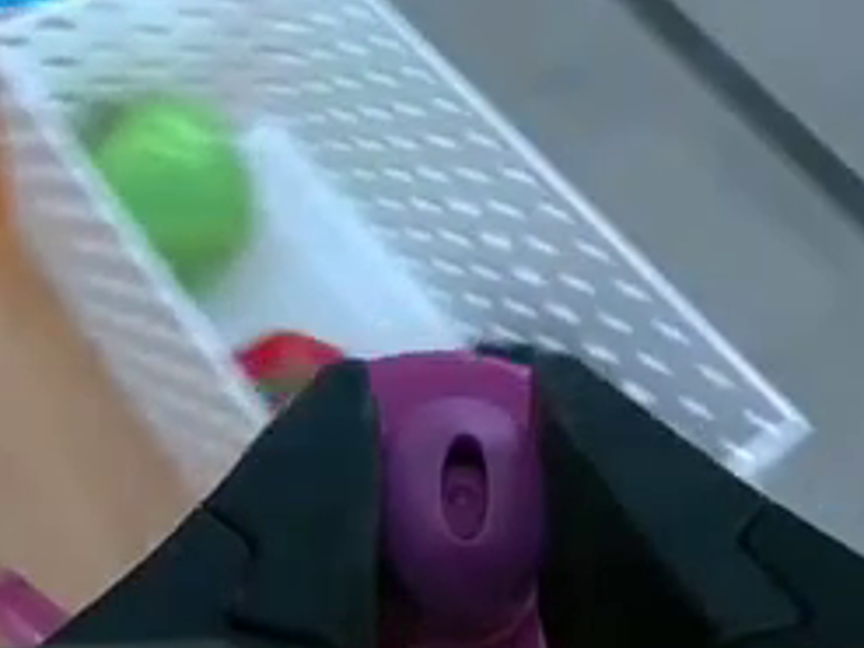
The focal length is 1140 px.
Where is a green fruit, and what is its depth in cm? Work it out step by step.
Pixel: (169, 166)
Edges: (130, 101), (243, 253)
Span in pixels = sqrt((243 - 130)^2 + (253 - 101)^2) = 189 px
Actual span ≈ 7.5 cm
Distance from the camera = focal length * actual span / span in pixels = 1140 * 7.5 / 189 = 45.2 cm
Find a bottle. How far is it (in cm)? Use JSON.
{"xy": [456, 607], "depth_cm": 9.1}
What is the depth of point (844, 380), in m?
1.55
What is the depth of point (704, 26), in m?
2.00
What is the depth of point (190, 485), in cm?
43.7
